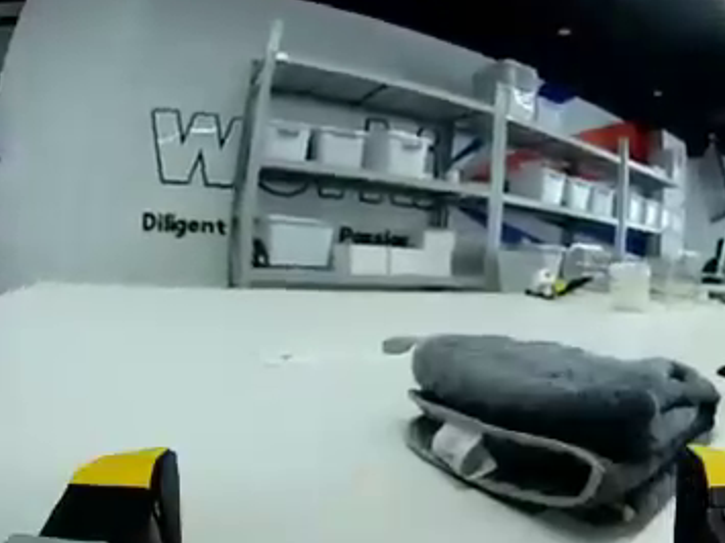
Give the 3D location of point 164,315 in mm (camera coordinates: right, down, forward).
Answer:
(-307, 67, 615)

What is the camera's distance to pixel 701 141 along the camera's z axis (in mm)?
4233

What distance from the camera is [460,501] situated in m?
0.199

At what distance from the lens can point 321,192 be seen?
279.9cm

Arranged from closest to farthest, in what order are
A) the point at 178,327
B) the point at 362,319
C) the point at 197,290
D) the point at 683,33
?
the point at 178,327 < the point at 362,319 < the point at 197,290 < the point at 683,33

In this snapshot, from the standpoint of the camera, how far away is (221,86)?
2.475 m

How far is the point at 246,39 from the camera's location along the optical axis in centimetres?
249.6

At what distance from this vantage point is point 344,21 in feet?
9.036

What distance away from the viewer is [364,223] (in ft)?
9.684

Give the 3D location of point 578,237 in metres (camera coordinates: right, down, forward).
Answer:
(2.099, -0.330, 3.836)

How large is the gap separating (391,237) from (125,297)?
242.7cm

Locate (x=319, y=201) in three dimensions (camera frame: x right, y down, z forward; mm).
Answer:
(-285, -457, 2801)

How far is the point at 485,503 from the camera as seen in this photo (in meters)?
0.195

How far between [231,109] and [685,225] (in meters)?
5.189

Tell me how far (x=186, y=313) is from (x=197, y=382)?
0.325 metres

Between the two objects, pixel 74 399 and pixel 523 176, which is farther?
pixel 523 176

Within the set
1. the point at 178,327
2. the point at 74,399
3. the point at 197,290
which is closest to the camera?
the point at 74,399

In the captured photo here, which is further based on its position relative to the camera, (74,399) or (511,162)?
(511,162)

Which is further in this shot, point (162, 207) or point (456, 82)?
point (456, 82)

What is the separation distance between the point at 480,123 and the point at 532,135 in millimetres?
437

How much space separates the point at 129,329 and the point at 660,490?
1.881 ft

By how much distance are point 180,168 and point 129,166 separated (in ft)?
1.082

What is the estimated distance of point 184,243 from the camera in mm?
2481
